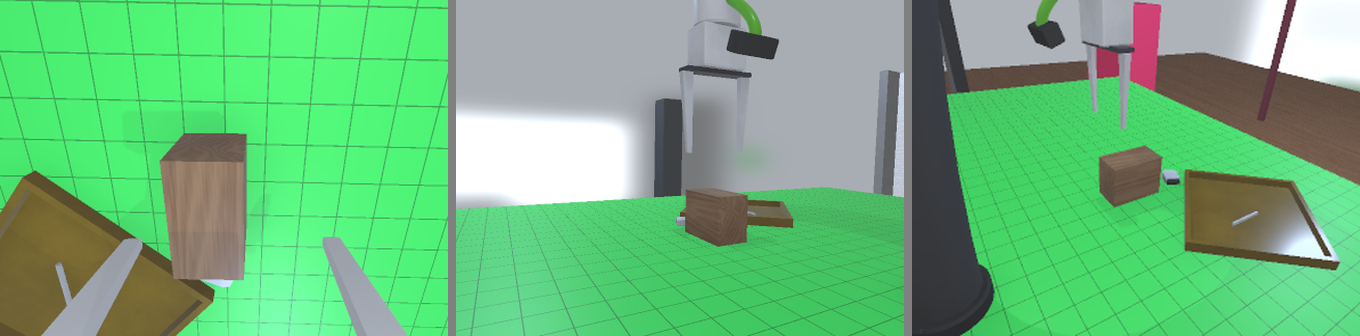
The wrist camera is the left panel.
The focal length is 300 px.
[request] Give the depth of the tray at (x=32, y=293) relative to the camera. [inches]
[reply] Along the camera's viewing axis, the tray at (x=32, y=293) is 12.7 in out.
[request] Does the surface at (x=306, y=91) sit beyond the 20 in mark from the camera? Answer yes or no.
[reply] no
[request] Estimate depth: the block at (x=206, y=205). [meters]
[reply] From the viewpoint of this photo, the block at (x=206, y=205) is 0.194 m away.
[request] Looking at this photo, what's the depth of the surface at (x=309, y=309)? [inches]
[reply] In camera coordinates, the surface at (x=309, y=309) has a depth of 11.9 in.
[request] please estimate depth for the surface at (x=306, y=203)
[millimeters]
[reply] Along the camera's viewing axis, the surface at (x=306, y=203) is 261 mm out.
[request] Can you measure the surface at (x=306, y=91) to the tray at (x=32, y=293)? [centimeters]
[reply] Straight-line distance, the surface at (x=306, y=91) to the tray at (x=32, y=293): 33.3 cm.
